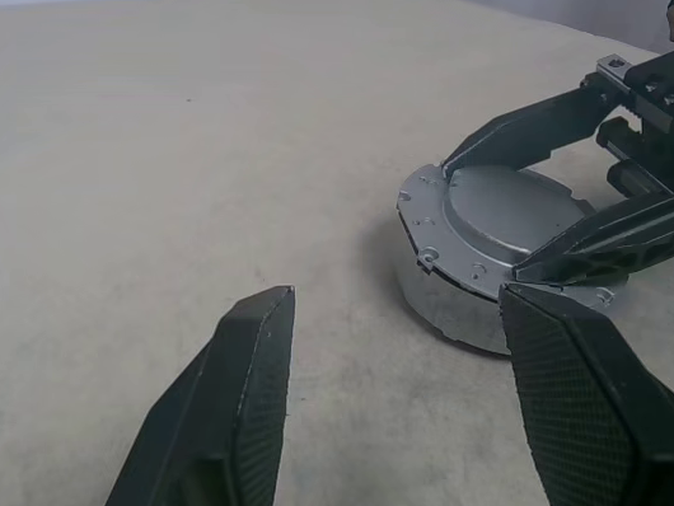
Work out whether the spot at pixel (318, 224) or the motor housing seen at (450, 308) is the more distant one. The spot at pixel (318, 224)
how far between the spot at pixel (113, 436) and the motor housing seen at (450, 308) 11.6cm
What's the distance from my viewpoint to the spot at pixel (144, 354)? 17.6cm
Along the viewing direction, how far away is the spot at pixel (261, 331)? 7.7cm
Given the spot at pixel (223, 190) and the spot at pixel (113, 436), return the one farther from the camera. The spot at pixel (223, 190)
